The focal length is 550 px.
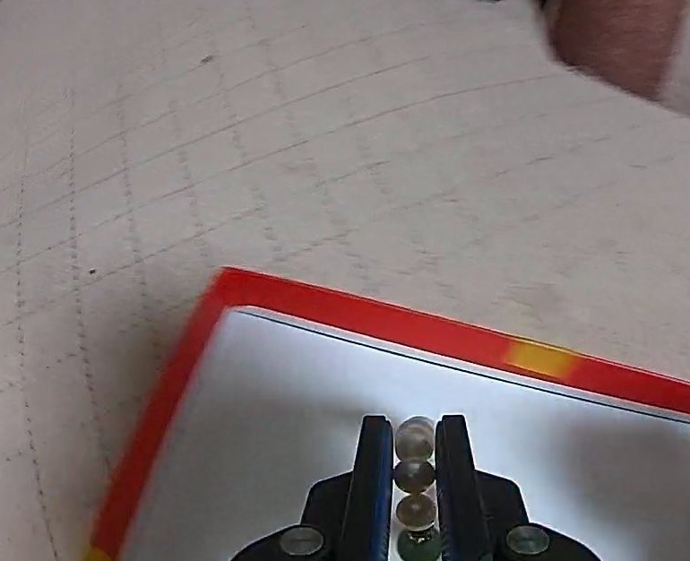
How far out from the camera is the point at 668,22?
0.35 metres

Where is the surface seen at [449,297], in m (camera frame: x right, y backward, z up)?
(0.049, -0.256, -0.008)

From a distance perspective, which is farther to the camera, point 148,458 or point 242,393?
point 242,393

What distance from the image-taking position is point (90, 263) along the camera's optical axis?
25.9 centimetres

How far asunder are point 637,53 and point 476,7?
0.14m

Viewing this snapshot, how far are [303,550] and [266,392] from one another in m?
0.14

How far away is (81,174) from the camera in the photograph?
29.4 cm

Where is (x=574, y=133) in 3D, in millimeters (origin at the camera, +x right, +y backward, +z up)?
(152, -337, 100)

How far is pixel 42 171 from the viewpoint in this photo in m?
0.30

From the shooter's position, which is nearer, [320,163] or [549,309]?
[549,309]

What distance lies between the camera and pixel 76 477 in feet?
0.65

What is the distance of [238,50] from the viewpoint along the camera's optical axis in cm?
35.6

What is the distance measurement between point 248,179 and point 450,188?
0.361ft

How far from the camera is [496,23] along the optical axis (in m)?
0.40

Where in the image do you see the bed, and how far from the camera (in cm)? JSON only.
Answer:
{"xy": [329, 158], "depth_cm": 30.4}

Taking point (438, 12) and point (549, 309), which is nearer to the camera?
point (549, 309)

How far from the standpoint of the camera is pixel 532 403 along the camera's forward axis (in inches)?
8.56
